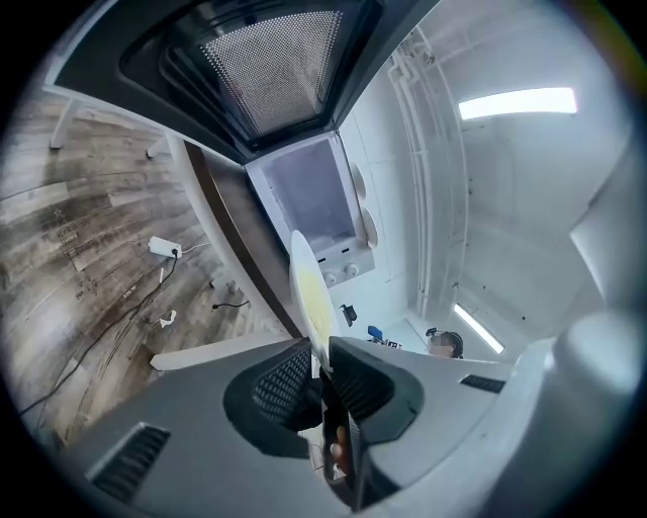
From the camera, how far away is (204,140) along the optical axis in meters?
0.132

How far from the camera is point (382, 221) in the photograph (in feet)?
8.635

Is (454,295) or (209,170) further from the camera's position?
(454,295)

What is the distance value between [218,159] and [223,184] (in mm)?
58

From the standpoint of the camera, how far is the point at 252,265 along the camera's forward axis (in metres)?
0.235

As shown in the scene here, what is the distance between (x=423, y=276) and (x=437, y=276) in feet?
1.411

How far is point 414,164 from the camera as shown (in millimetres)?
1896

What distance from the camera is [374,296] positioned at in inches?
133.67

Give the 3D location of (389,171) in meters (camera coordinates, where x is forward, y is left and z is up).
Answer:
(2.248, -1.113, 1.442)

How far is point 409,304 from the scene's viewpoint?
3808 millimetres

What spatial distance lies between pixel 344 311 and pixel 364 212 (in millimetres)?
2638

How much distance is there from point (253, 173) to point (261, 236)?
0.149m

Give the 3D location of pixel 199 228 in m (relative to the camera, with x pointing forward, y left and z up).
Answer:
(1.055, 1.019, 0.244)

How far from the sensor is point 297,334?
1.008 feet

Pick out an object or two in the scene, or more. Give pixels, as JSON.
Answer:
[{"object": "plate", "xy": [306, 287]}]

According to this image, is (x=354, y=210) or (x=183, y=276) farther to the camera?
(x=183, y=276)

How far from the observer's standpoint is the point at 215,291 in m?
1.012

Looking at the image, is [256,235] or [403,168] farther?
[403,168]
